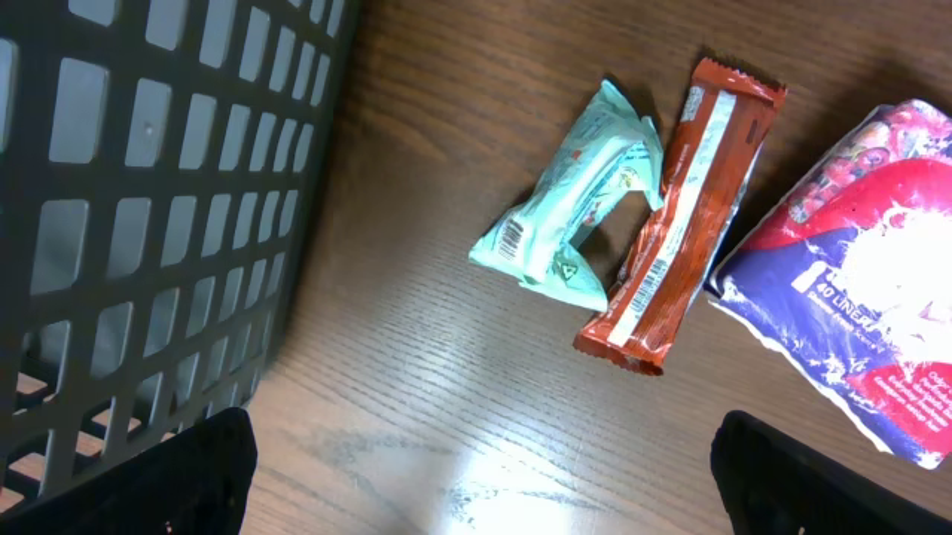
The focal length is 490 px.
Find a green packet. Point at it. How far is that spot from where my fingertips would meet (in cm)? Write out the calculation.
Where the fingertips would meet: pixel (475, 438), depth ≈ 9.5 cm
Green packet: pixel (606, 162), depth ≈ 23.9 cm
Ahead = object depth - fingertip depth = 23.9 - 9.5 = 14.4 cm
Right of the fingertips ≈ 6.3 cm
Down from the fingertips ≈ -8.6 cm
Distance = sqrt(ahead^2 + right^2 + down^2) = sqrt(14.4^2 + 6.3^2 + (-8.6)^2) = 17.9 cm
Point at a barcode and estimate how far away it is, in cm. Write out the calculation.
Position in the image: (649, 287)
Opposite edges: (635, 312), (663, 260)
Apparent size = sqrt((663 - 635)^2 + (312 - 260)^2) = 59 px
Physical size ≈ 3.2 cm
Depth = focal length * physical size / apparent size = 490 * 3.2 / 59 = 26.6 cm
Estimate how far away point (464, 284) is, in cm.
30.7
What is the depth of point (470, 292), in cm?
30.7
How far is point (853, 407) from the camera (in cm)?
23.2
